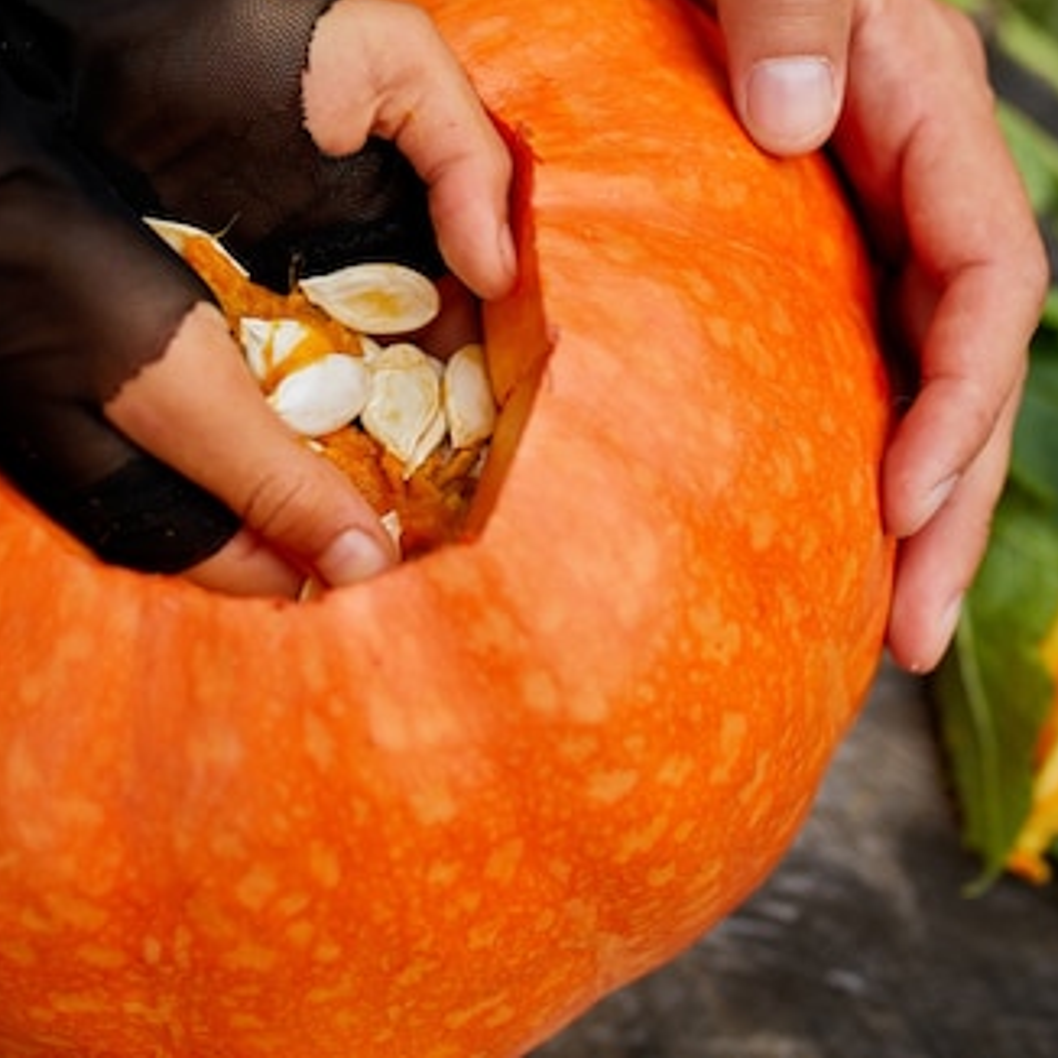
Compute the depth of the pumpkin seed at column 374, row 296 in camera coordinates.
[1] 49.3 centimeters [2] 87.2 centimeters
[1]
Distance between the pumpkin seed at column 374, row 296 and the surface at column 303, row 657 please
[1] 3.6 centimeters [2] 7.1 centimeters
[2]
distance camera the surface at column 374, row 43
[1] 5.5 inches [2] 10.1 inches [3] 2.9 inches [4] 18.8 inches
[4]
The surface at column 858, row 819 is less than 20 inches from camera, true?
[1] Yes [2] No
[2]
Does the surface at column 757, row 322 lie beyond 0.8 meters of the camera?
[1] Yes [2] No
[2]
